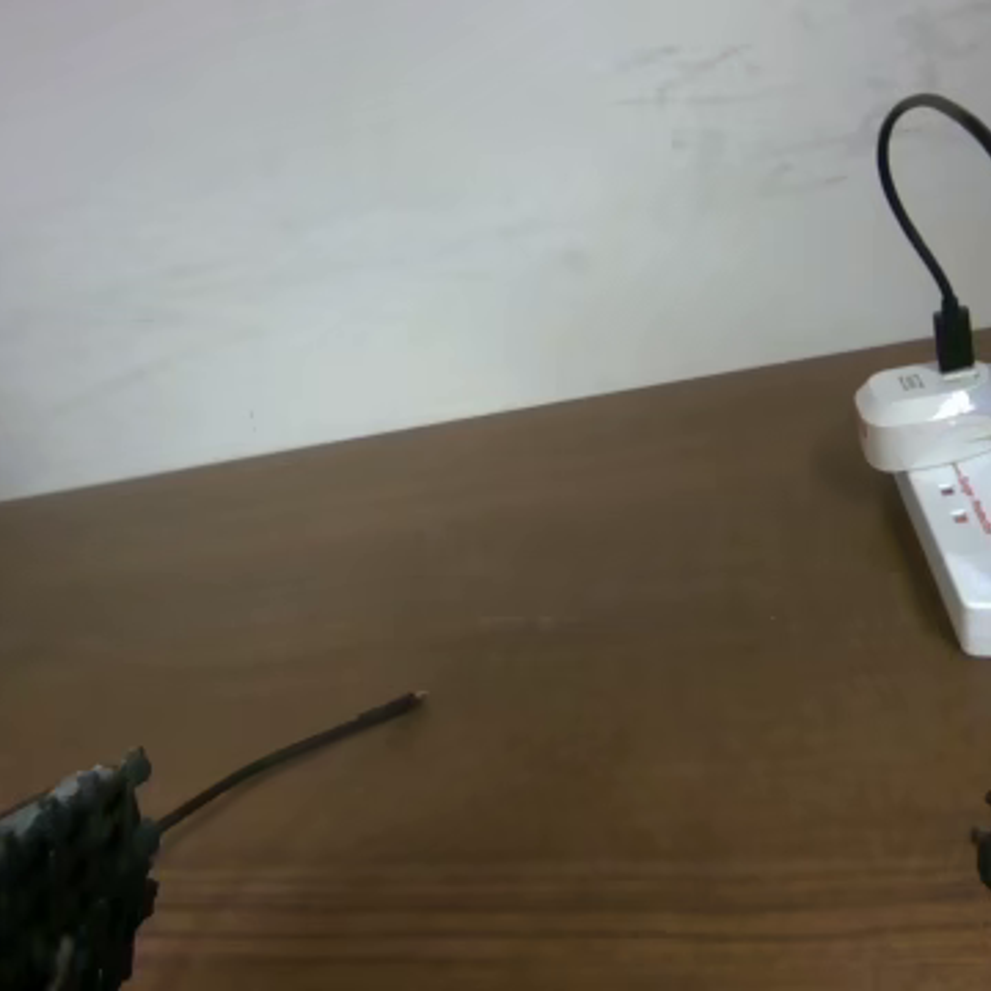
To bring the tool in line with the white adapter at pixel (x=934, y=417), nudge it right.
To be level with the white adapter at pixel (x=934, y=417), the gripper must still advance 30.2 centimetres.
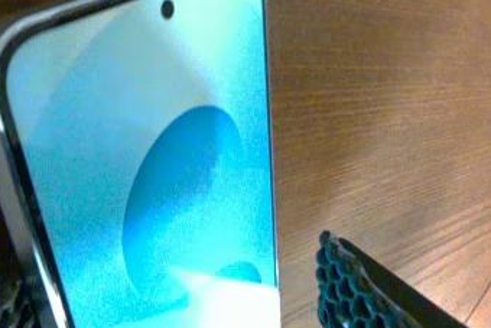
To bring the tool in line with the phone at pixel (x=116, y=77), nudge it left.
